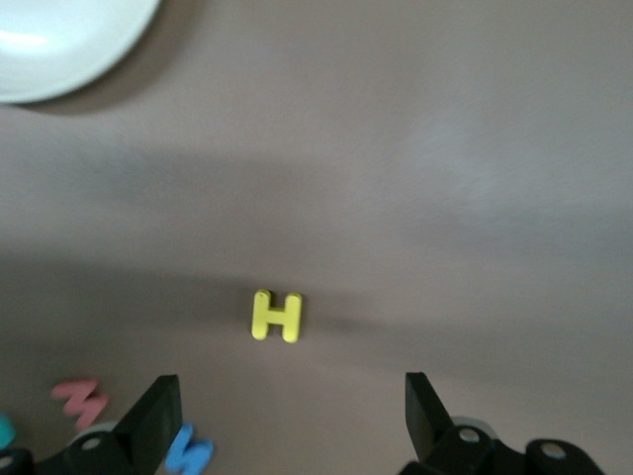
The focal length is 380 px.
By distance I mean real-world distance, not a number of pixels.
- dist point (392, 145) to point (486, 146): 2.3 in
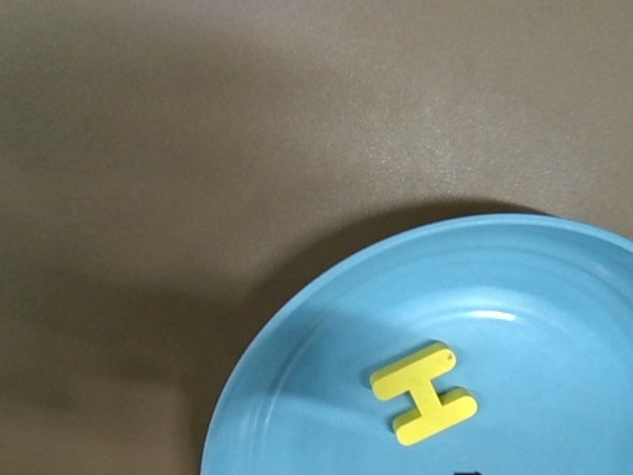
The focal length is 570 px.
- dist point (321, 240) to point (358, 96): 1.9 in
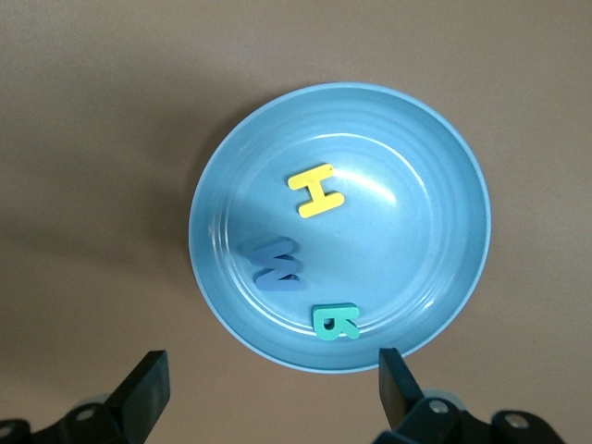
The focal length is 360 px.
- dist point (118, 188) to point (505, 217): 10.8 in
